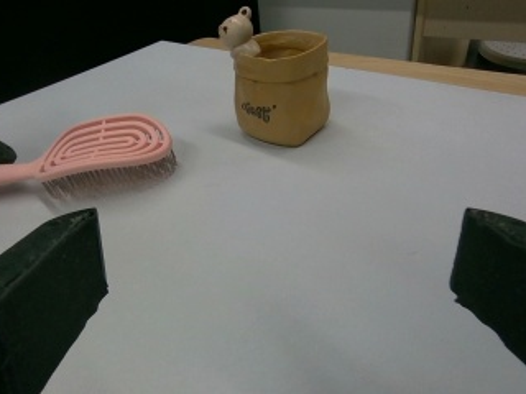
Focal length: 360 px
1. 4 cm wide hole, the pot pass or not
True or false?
False
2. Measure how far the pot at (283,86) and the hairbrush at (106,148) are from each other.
Straight-line distance, the pot to the hairbrush: 15.4 cm.
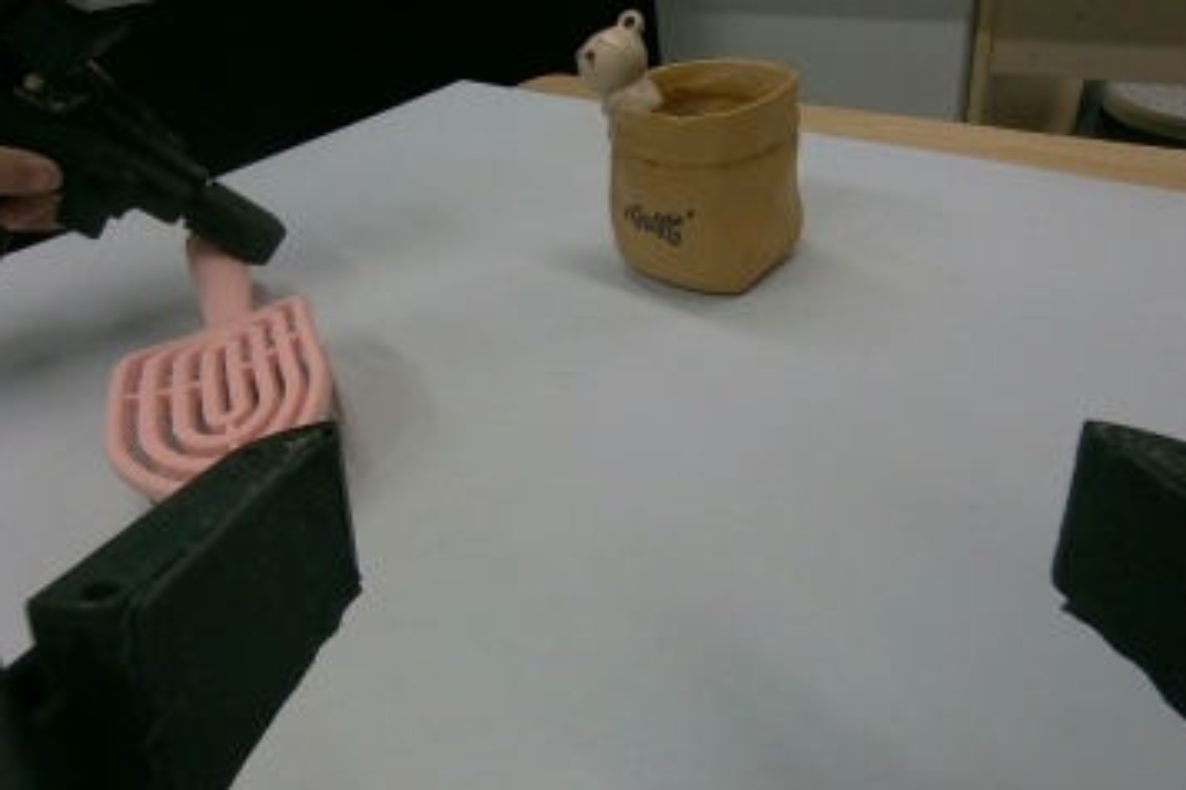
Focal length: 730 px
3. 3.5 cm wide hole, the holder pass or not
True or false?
False
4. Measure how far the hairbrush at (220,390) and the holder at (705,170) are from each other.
Straight-line distance, the hairbrush to the holder: 19.6 cm.
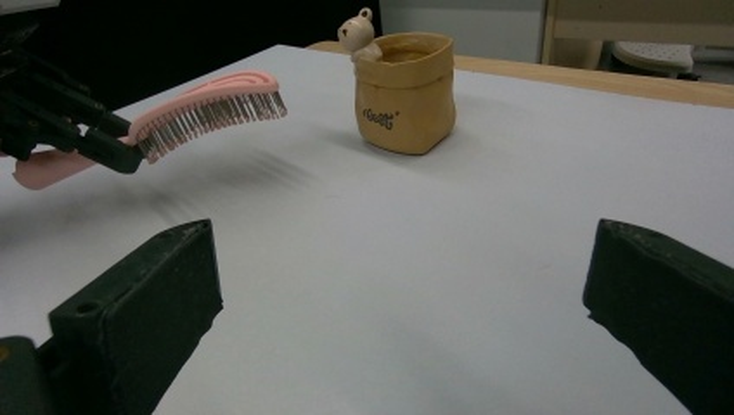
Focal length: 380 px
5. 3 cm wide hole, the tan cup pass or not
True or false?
False
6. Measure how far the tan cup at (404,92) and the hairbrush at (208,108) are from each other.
Straight-line distance, the tan cup to the hairbrush: 14.3 cm.
